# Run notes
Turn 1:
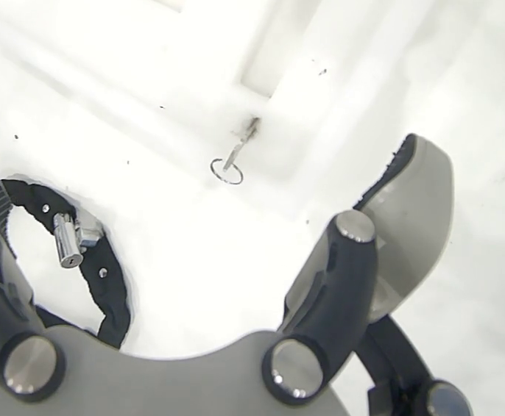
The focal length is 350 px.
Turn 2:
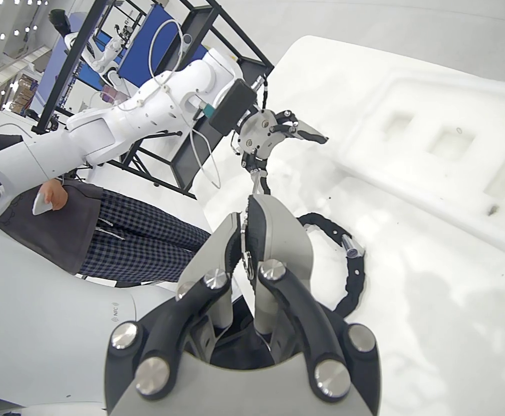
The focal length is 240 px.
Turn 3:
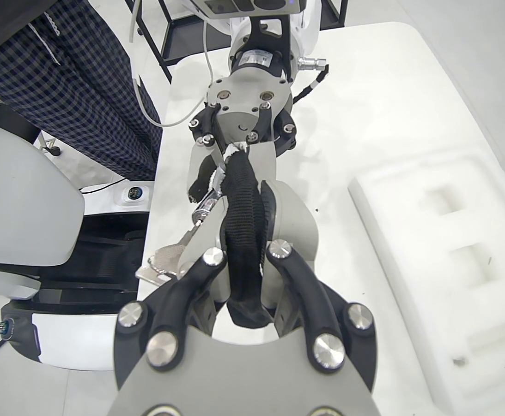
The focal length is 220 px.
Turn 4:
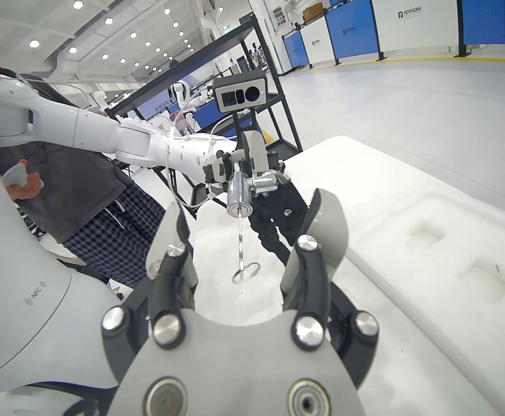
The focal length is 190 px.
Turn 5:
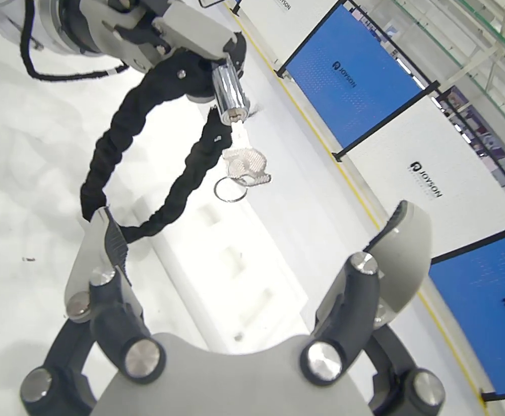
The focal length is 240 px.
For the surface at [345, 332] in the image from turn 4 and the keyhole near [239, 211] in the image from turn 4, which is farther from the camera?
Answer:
keyhole near [239, 211] in the image from turn 4
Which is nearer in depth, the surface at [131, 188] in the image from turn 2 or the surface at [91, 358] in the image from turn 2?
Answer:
surface at [91, 358] in the image from turn 2
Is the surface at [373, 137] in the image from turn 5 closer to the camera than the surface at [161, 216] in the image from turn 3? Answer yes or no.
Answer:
No.
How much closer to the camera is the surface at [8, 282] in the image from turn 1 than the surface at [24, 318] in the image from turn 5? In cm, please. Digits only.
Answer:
16.6
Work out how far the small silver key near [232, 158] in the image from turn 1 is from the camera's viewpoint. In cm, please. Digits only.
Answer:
21.2
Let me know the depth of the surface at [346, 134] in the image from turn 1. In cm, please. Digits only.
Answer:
18.8
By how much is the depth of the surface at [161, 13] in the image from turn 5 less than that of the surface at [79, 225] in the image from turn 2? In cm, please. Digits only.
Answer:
65.2
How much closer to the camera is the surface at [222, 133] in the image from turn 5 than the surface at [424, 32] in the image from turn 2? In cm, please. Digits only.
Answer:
89.1
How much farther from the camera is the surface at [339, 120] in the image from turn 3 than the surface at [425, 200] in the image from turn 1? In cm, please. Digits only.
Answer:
31.2
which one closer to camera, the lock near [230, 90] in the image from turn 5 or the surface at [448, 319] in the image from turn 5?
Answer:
lock near [230, 90] in the image from turn 5
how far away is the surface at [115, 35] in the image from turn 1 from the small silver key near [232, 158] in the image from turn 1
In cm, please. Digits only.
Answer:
11.3
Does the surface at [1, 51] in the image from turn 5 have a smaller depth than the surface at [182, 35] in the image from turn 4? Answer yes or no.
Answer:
Yes.
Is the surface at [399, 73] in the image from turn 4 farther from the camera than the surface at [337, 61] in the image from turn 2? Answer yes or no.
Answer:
Yes.
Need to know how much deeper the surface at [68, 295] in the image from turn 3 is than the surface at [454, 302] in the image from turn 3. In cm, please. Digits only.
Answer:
43.3
